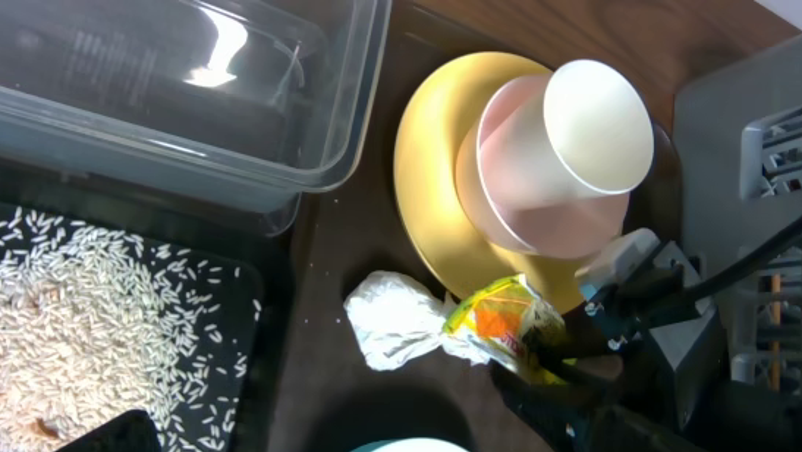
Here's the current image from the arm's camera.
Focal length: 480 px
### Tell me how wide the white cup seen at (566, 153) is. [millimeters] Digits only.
67

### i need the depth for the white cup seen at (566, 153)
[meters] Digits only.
0.250

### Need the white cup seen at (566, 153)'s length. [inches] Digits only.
3.7

